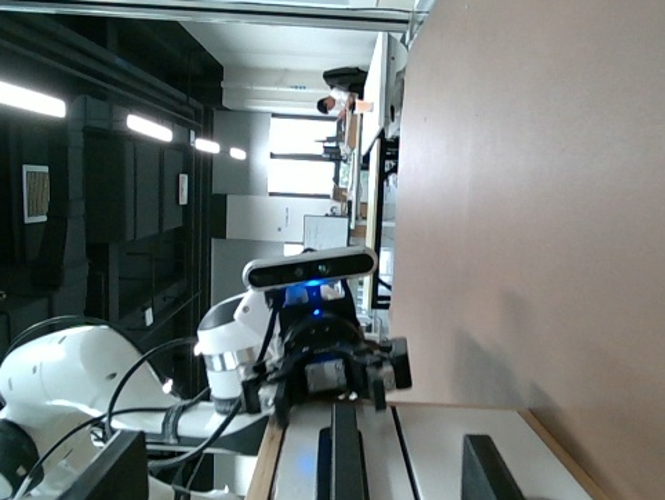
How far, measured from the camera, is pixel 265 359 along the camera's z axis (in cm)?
48.3

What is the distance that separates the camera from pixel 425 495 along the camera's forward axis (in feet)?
0.941

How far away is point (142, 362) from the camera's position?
0.656m

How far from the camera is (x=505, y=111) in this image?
547mm

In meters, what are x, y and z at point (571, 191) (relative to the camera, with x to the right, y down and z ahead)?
(0.173, -0.042, 0.381)

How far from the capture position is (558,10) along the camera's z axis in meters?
0.421

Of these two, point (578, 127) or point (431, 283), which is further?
point (431, 283)

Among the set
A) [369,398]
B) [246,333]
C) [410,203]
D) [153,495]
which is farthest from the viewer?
[410,203]

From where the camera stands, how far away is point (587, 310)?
34.8 cm

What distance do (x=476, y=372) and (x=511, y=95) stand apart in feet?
0.996

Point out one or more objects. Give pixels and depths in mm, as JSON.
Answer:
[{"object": "handle", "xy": [344, 496], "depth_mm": 222}]

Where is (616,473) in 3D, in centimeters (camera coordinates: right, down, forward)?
(16.4, 12.9, 30.2)

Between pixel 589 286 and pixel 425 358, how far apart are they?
1.989 feet

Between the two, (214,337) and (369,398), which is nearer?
(369,398)

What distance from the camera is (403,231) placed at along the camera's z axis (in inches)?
52.92

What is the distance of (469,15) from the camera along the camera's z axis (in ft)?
2.390

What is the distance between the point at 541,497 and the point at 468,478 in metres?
0.190

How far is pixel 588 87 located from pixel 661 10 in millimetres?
82
